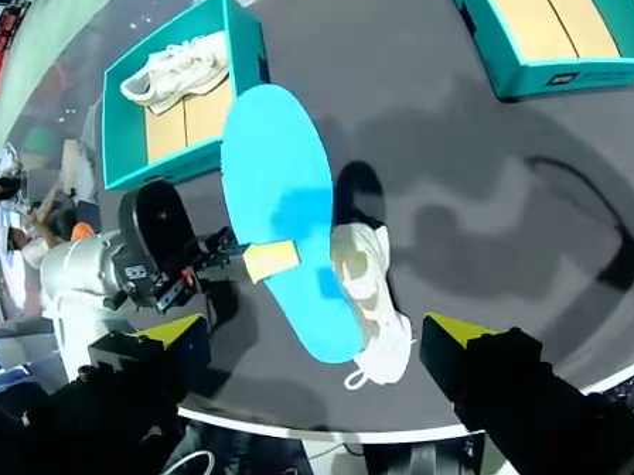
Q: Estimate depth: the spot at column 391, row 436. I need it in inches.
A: 21.2 inches
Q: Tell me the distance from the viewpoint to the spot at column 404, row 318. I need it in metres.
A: 0.490 metres
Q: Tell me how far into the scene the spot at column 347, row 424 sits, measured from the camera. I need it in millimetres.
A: 565 millimetres
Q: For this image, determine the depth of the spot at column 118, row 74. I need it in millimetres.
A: 521 millimetres
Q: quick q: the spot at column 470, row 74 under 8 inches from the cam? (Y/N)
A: N
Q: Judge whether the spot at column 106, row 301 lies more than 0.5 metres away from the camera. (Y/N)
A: N
